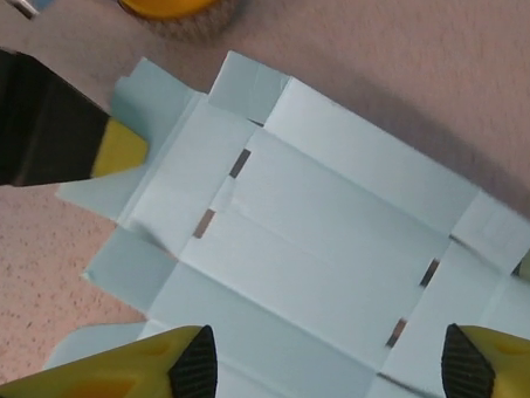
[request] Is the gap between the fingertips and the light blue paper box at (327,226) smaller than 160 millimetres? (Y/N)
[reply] N.
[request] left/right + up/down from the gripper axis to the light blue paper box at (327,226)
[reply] Right: 1 millimetre and down: 87 millimetres.
